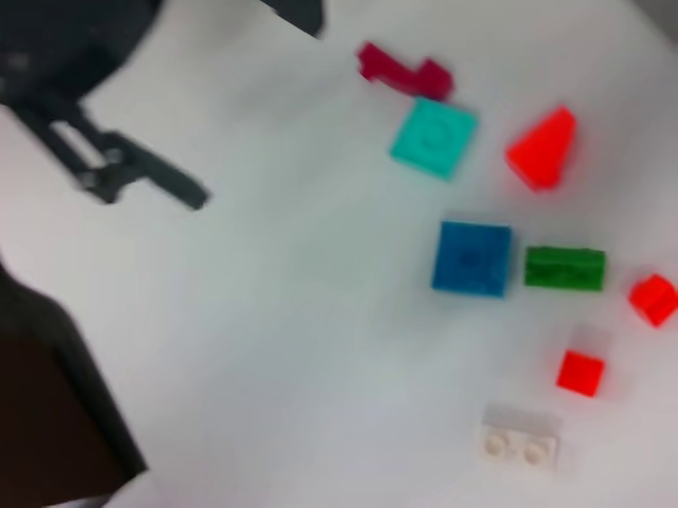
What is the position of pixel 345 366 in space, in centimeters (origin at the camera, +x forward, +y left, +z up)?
(30.0, 0.0, -5.1)

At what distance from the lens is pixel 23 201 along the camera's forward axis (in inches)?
14.79

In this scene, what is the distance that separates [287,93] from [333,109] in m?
0.028

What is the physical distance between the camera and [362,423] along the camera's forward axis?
29.3 cm

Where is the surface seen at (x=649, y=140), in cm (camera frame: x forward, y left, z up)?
(28.5, -13.3, 5.2)

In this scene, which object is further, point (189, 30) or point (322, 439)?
point (189, 30)

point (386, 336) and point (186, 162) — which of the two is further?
point (186, 162)

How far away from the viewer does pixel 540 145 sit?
0.283 metres

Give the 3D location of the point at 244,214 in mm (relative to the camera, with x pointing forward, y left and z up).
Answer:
(333, 53, 23)

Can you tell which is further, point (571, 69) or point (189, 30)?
point (189, 30)

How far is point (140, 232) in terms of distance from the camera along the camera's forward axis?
1.143 ft

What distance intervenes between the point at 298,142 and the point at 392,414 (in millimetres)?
145

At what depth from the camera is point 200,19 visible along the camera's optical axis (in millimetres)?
369

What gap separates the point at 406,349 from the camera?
29.4cm

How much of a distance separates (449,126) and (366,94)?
0.168 ft

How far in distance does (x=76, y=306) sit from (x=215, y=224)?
3.53 inches

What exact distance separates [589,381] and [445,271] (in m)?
0.074

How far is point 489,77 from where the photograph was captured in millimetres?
312

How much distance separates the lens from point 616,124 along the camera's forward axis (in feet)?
0.952

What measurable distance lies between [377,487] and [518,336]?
0.299 ft

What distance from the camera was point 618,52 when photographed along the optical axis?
0.297 m
